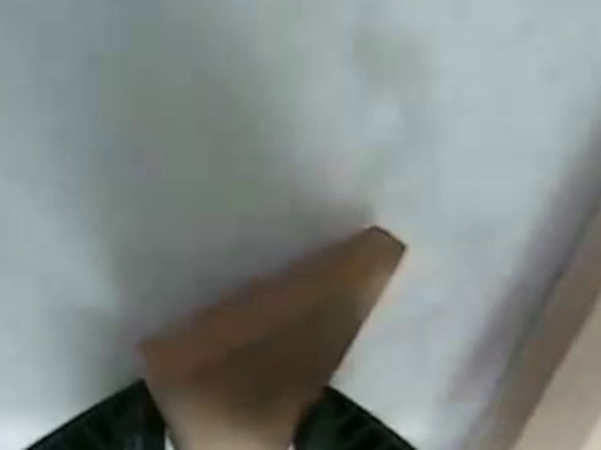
From where the picture was taken, the tan triangle at (258, 361) is about 4.5 inches away.
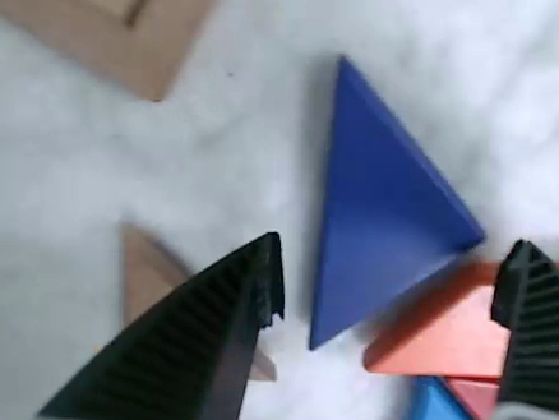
From where the picture was taken, point (380, 262) is about 4.9 inches away.
